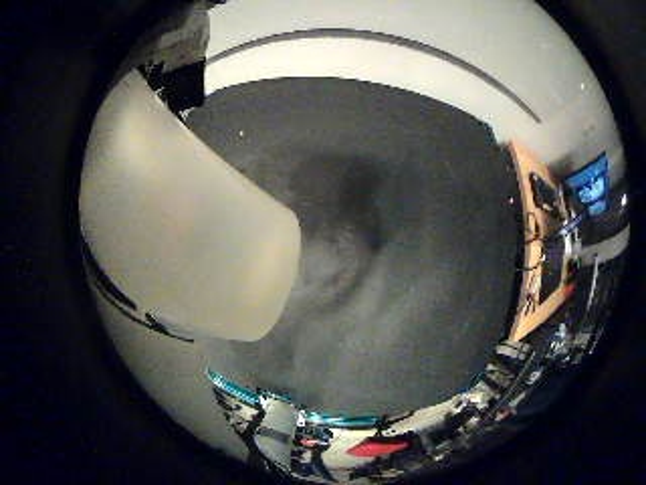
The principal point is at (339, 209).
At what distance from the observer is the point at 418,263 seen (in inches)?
9.58

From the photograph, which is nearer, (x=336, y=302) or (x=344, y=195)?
(x=336, y=302)

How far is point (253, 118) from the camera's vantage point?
0.354 meters

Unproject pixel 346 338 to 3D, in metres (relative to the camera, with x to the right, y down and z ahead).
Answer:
(-0.001, 0.229, 0.206)

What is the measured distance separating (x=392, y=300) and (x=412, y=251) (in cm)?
9.1

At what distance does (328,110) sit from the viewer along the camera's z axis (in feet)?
1.158

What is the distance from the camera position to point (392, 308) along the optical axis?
222 mm

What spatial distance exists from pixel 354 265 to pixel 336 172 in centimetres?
17.5

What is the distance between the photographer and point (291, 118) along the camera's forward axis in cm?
34.7

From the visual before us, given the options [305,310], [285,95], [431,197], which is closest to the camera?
[305,310]

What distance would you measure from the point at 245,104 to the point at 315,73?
10.14 inches

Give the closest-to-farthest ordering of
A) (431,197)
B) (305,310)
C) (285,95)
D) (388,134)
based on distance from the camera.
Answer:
(305,310)
(431,197)
(388,134)
(285,95)

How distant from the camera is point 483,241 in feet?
0.841

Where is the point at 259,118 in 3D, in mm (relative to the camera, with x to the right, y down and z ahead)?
(-244, -239, 353)

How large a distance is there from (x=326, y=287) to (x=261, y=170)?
0.876 feet

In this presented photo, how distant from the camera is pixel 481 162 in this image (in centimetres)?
31.5

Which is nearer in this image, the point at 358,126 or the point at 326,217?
the point at 326,217

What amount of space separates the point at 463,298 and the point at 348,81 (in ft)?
2.107

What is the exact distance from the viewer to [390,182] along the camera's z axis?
0.944ft

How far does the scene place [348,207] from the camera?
0.273 m

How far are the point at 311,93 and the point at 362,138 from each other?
0.229 metres

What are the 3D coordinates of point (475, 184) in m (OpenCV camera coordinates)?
(0.305, -0.045, 0.294)

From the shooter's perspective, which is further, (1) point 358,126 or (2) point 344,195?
(1) point 358,126
